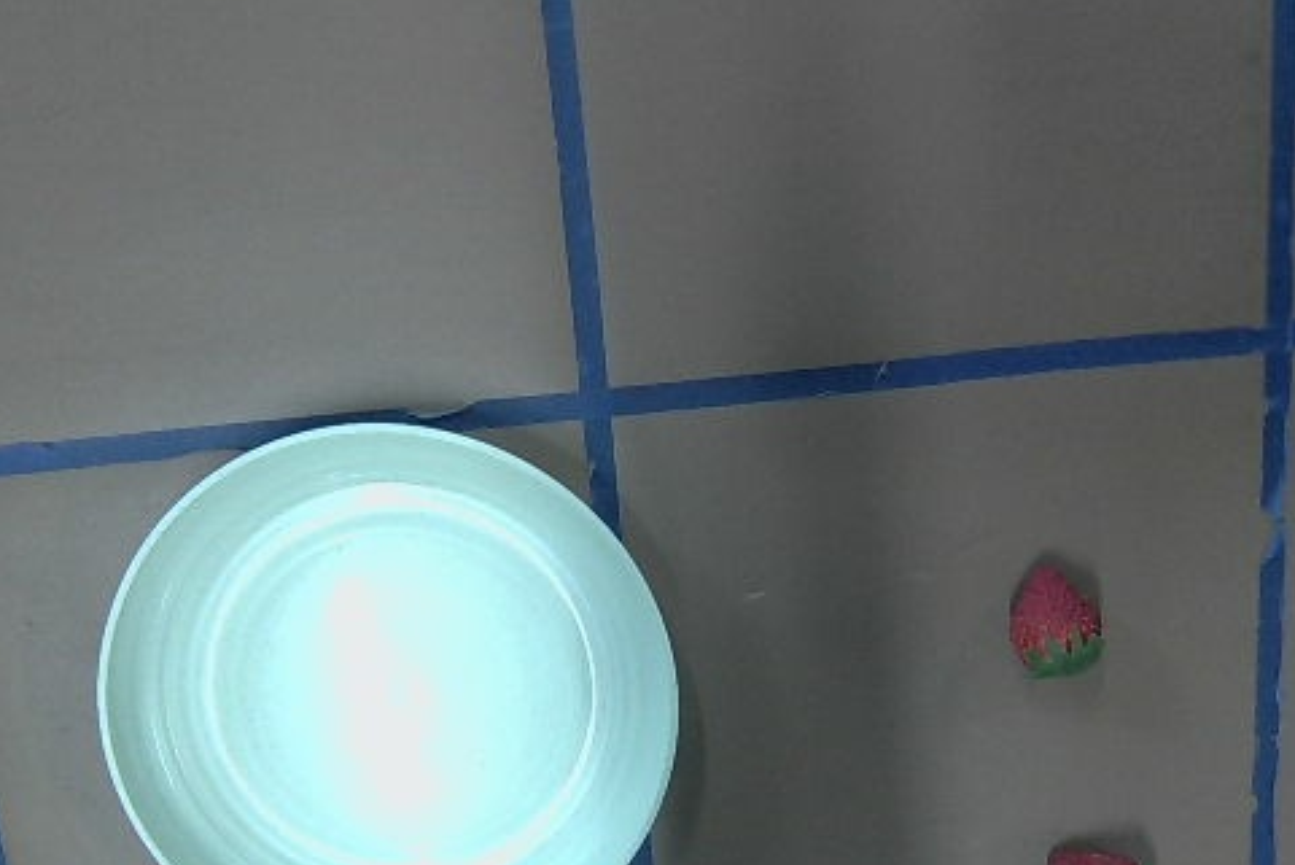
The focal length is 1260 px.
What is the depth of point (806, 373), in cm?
43.7
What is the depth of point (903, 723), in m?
0.468
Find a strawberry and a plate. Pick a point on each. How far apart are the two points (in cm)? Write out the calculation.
Strawberry: pixel (1056, 621), depth ≈ 43.8 cm
Plate: pixel (386, 675), depth ≈ 45.1 cm
Difference across the image ≈ 23.7 cm
Depth difference = 45.1 - 43.8 = 1.3 cm
Distance = sqrt(difference across the image^2 + depth difference^2) = sqrt(23.7^2 + 1.3^2) = 23.7 cm
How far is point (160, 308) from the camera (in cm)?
42.4
